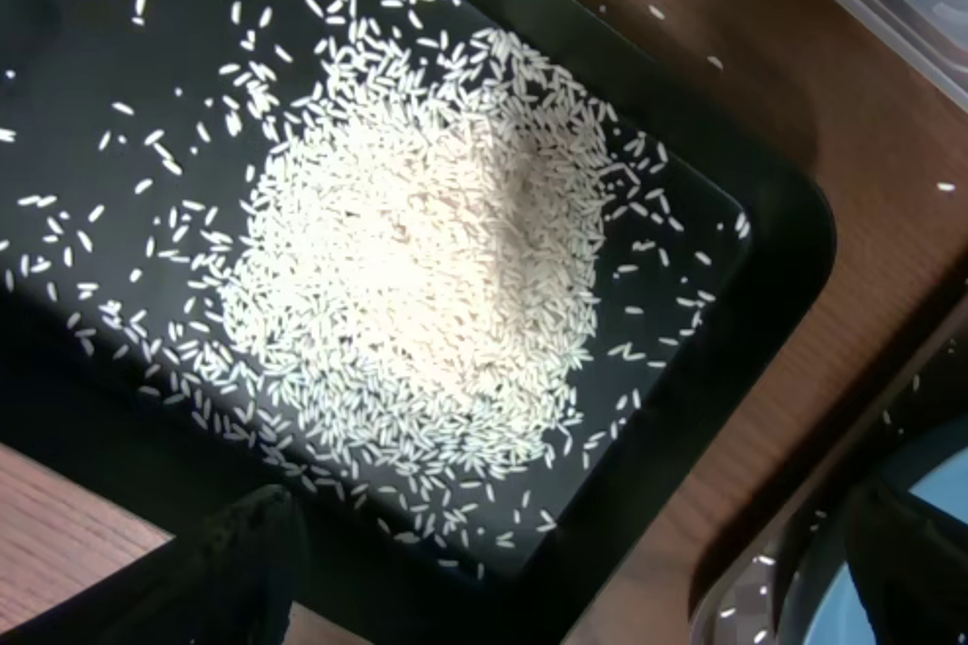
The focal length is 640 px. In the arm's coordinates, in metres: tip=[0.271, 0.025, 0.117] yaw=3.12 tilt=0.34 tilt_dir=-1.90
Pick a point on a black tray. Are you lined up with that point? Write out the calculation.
Black tray: at (51, 400)
Spot straight below the gripper: (529, 345)
Error right in the image ≈ -0.147 m
Error up in the image ≈ -0.013 m
Image right, in the arm's axes = (cos(yaw), sin(yaw)) = (cos(3.12), sin(3.12)) = (-1.000, 0.022)
Image up, in the arm's axes = (-sin(yaw), cos(yaw)) = (-0.022, -1.000)
Move = error right × image right + error up × image up = -0.147 × (-1.000, 0.022) + (-0.013) × (-0.022, -1.000) = (0.147, 0.010) m
Target = tip + move = (0.271, 0.025) + (0.147, 0.010) = (0.418, 0.035) m
Distance to move = √(0.147² + 0.010²) = 0.147 m
Lined up (within 0.02 m)? 0.147 ≥ 0.02, so no
